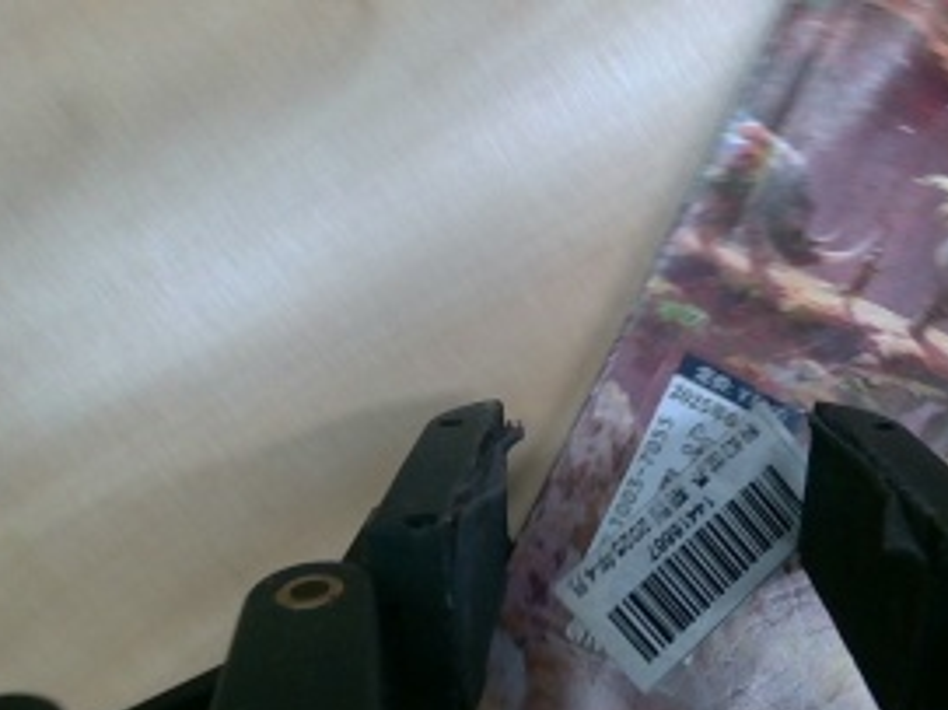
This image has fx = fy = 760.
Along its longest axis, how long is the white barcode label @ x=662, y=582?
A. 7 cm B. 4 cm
B

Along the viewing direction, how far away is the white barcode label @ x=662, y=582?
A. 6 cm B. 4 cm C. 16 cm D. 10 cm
D

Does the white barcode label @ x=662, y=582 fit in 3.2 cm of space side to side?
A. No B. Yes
B

